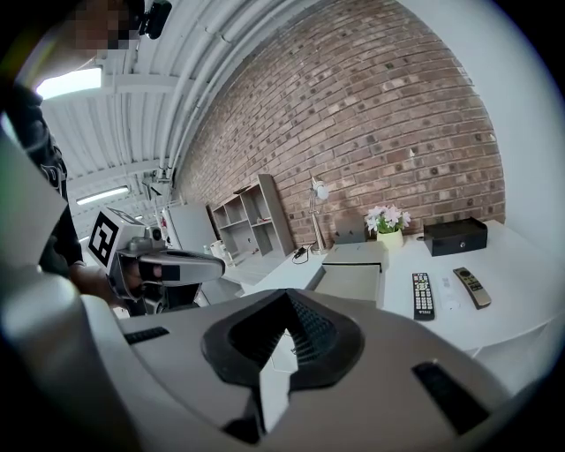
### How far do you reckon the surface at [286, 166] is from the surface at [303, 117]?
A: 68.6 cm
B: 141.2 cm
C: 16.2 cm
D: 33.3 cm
D: 33.3 cm

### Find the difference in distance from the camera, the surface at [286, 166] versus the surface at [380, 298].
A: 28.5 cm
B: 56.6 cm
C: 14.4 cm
B: 56.6 cm

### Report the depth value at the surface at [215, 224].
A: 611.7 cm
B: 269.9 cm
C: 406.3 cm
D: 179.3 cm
D: 179.3 cm

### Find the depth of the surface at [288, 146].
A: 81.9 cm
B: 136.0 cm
A: 81.9 cm

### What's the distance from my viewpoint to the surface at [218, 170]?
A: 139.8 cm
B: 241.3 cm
A: 139.8 cm

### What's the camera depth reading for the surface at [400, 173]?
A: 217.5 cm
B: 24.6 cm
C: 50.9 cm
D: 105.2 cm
C: 50.9 cm

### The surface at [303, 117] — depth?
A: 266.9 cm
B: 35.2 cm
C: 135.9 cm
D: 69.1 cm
D: 69.1 cm

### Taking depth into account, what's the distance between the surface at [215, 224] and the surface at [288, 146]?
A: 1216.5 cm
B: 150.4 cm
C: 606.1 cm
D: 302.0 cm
B: 150.4 cm

